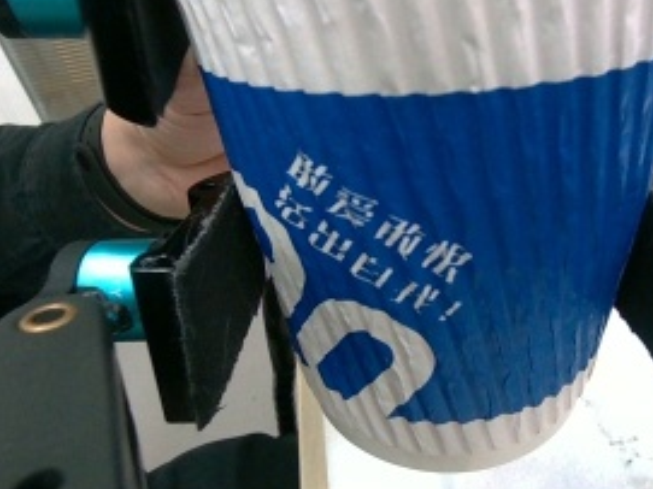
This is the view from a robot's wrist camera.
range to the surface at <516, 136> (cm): 6.6
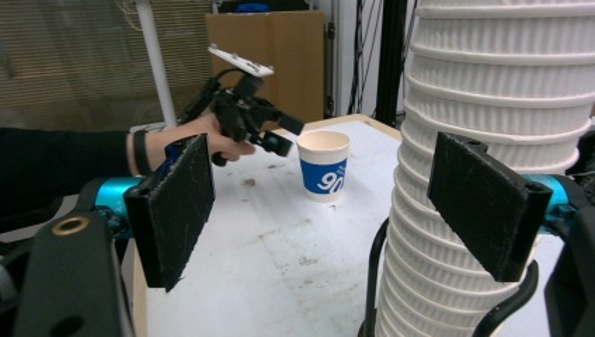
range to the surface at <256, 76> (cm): 41.5
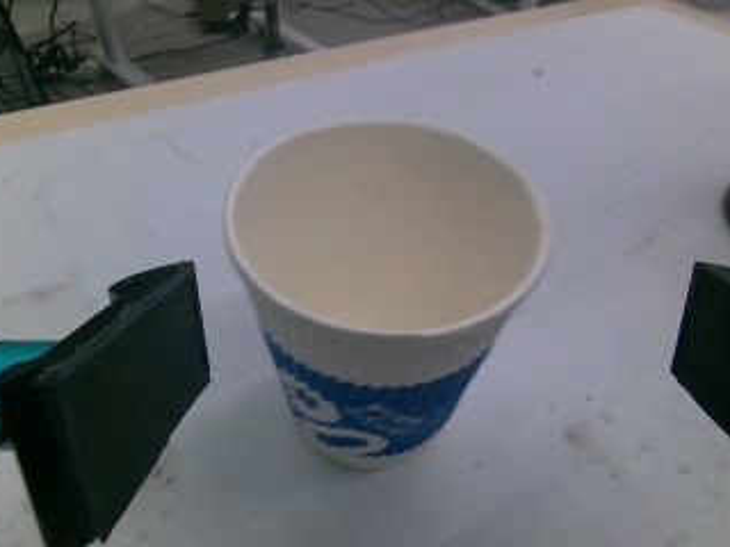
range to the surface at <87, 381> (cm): 6.3
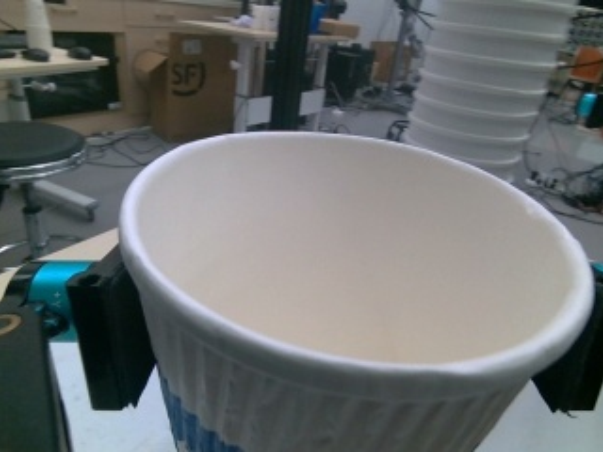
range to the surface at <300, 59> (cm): 140.7
